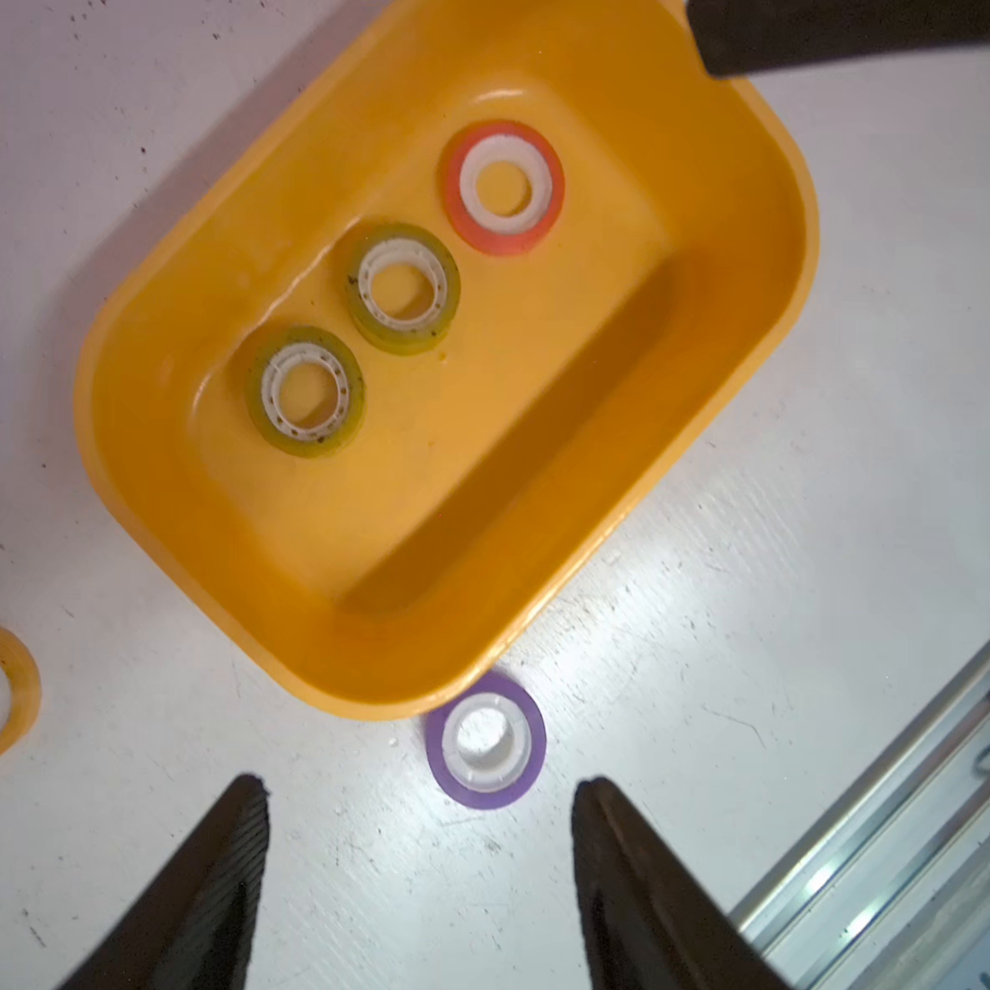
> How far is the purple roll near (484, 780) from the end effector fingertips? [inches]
6.8
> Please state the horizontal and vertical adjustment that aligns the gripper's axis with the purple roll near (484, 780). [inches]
right by 1.2, then down by 5.2
